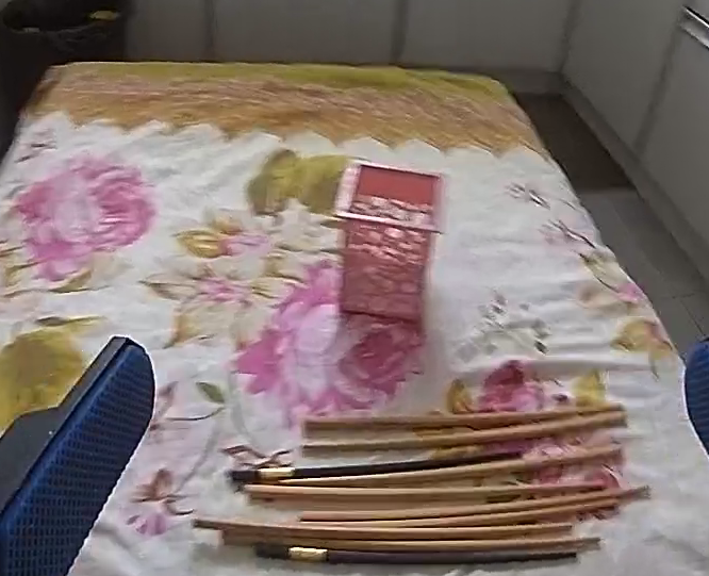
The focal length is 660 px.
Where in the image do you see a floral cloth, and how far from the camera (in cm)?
(168,308), 51.5 cm

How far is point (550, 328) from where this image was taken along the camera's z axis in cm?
53.1

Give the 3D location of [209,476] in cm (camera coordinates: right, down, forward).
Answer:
(-9.5, 12.5, 41.2)

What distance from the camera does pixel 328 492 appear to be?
408 mm

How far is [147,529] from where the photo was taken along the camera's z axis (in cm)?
37.7

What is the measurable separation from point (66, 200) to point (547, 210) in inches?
18.92

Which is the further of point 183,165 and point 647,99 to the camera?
point 647,99

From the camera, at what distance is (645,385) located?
0.483 meters

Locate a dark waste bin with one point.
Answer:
[64,31]

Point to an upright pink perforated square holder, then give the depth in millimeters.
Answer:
(386,249), 479 millimeters

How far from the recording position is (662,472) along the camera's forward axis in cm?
42.5

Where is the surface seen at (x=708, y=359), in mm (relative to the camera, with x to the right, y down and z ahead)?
(58, 14, 98)

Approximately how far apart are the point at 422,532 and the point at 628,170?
3.499ft

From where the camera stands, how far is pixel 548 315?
54.2 centimetres

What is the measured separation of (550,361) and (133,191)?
0.412m

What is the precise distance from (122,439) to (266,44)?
1.297m

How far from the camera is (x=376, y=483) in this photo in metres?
0.419

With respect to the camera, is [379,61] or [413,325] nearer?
[413,325]

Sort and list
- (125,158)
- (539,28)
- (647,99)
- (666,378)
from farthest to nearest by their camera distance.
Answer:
(539,28) > (647,99) > (125,158) > (666,378)

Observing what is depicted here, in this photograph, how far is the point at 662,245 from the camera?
1.121 m
